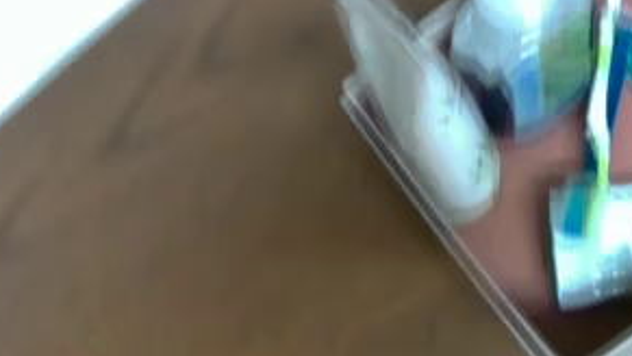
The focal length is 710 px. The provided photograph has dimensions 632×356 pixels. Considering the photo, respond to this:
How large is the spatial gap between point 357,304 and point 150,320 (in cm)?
14.1

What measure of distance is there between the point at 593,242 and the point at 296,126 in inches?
8.53

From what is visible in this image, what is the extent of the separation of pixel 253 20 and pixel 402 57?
0.972 ft

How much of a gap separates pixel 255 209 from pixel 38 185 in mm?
184

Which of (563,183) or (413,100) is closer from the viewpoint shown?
(413,100)

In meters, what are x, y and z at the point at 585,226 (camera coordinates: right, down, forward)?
(0.142, 0.026, 0.359)

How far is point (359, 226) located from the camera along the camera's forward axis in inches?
17.53

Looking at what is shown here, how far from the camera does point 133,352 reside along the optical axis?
471 millimetres

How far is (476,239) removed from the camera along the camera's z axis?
414 millimetres

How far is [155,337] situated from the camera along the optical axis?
0.469 m

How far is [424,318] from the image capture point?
0.409 metres

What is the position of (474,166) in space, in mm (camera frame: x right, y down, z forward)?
(79, -6, 344)

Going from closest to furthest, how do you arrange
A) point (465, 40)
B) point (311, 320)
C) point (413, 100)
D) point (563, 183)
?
point (413, 100), point (465, 40), point (563, 183), point (311, 320)

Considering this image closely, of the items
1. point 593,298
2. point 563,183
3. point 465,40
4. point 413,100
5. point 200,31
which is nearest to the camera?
point 413,100

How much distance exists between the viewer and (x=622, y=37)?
410 mm

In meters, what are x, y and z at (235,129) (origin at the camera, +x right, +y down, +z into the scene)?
(-0.055, -0.035, 0.507)

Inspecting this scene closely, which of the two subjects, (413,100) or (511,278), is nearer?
(413,100)

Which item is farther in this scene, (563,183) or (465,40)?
(563,183)

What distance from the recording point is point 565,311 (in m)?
0.380

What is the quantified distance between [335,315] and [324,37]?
200 millimetres

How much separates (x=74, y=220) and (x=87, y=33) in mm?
158

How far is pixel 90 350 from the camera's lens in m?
0.482

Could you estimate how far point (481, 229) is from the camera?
0.415 m
